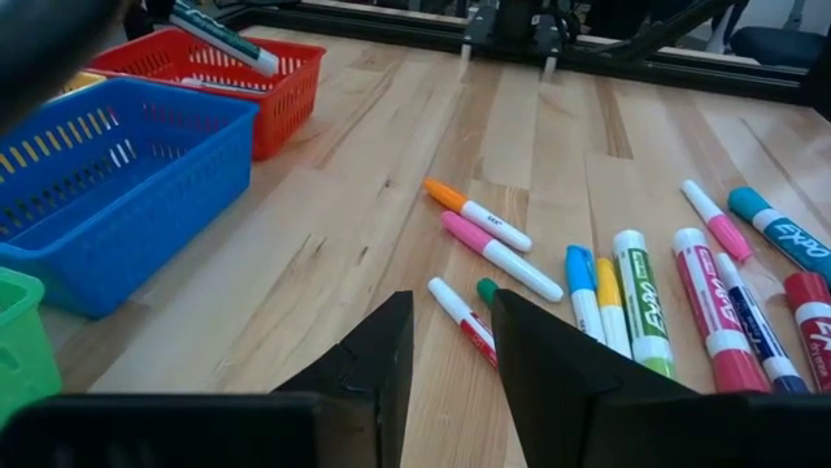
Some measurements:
Operator: If the camera panned right, would the yellow marker seen at (613, 317)'s distance from the centre of the view grow? Answer in JSON.
Robot: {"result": "no"}
Operator: To move the green Expo marker seen at (644, 317) away from the middle of the image, do I slide it left or right? Answer in JSON.
Robot: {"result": "right"}
Operator: Which side should I shove the yellow marker seen at (613, 317) from, left or right, so it slides out of the frame across the closer side edge? Answer in JSON.
Robot: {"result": "left"}
